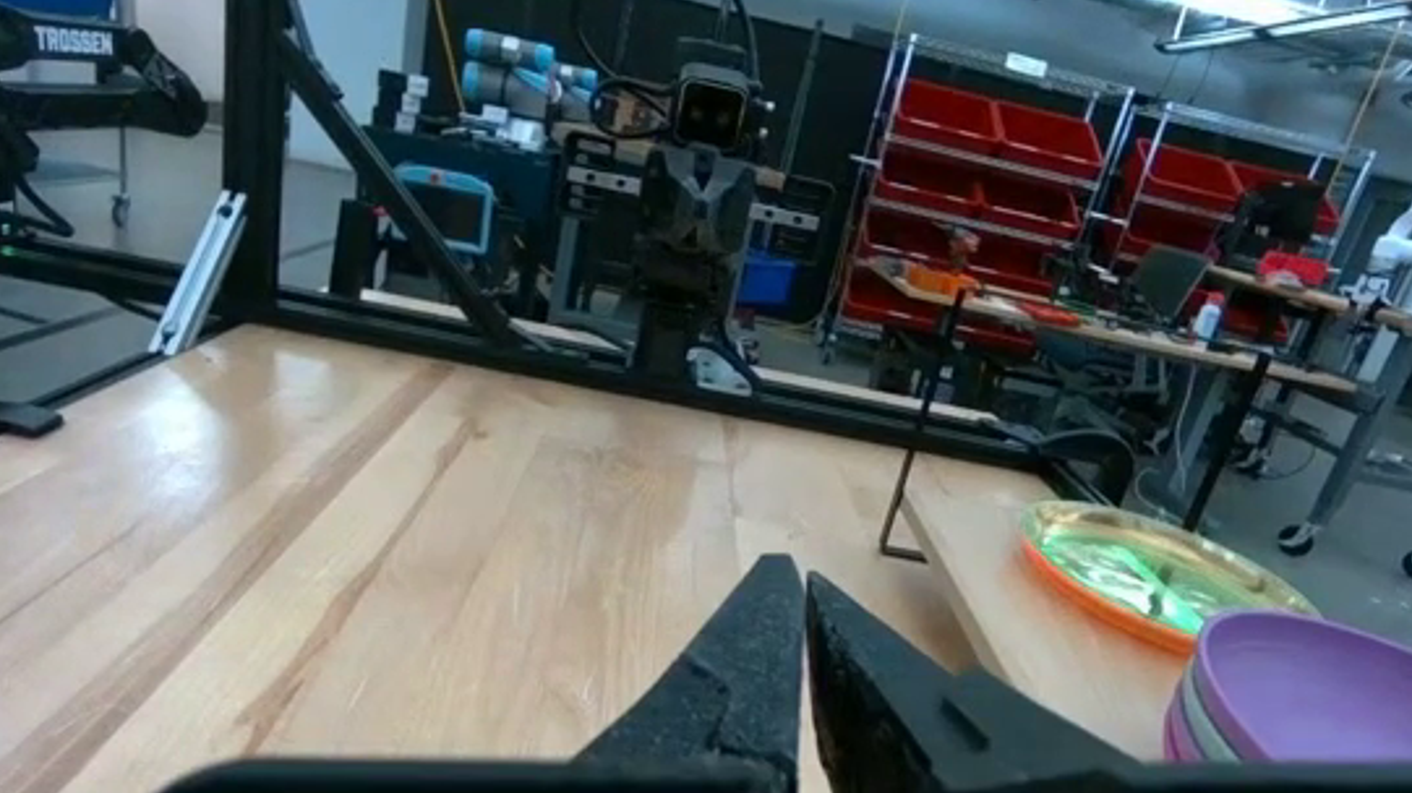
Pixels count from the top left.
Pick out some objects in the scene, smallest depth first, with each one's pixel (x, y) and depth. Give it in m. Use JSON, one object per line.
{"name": "silver metal bracket", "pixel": [204, 272], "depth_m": 0.652}
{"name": "black metal rod", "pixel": [304, 74], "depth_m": 0.654}
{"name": "white bottle", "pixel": [1204, 327], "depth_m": 3.294}
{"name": "red storage bin", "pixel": [1003, 262], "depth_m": 3.815}
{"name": "red storage bin", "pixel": [886, 233], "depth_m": 3.888}
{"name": "black monitor", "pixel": [1282, 212], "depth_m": 3.999}
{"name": "red storage bin", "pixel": [1006, 202], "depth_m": 4.047}
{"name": "red storage bin", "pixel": [906, 178], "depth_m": 4.058}
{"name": "red storage bin", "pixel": [1032, 136], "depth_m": 4.065}
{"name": "red storage bin", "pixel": [933, 113], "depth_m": 4.067}
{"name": "red storage bin", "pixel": [1181, 176], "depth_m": 4.176}
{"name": "red storage bin", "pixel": [1149, 228], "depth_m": 4.221}
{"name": "metal shelving rack", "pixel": [1353, 165], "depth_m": 4.230}

